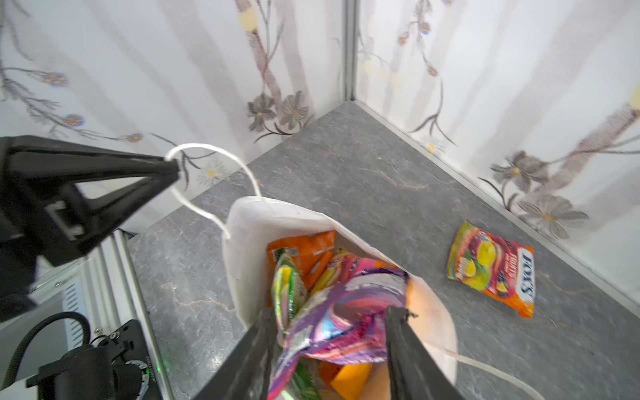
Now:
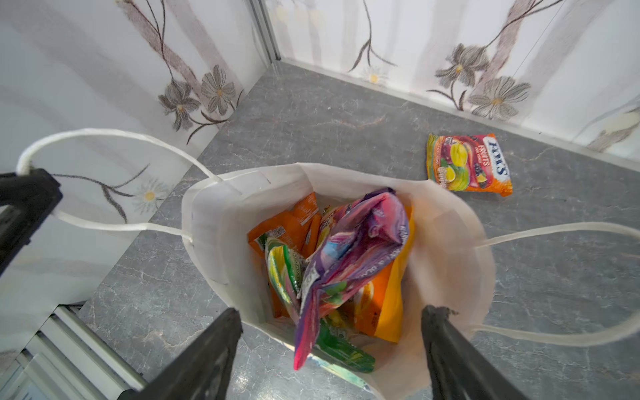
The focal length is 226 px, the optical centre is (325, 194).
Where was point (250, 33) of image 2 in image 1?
[336, 73]
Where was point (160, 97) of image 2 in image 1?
[248, 103]
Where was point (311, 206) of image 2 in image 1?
[328, 242]
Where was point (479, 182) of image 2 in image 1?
[498, 290]
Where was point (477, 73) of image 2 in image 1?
[534, 183]
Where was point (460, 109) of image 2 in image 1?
[507, 208]
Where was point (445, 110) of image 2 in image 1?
[490, 204]
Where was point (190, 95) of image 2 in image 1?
[271, 107]
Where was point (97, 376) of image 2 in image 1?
[121, 296]
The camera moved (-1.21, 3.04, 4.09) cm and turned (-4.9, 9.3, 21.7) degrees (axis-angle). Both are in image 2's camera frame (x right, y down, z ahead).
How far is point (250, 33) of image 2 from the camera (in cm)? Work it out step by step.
Match in image 1: (336, 73)
Lens distortion: small, but non-square pixels can throw off triangulation
Depth by eye ≈ 56.7 cm
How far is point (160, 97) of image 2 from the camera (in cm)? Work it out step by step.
Match in image 1: (248, 103)
Lens distortion: small, but non-square pixels can throw off triangulation
Depth by eye ≈ 44.5 cm
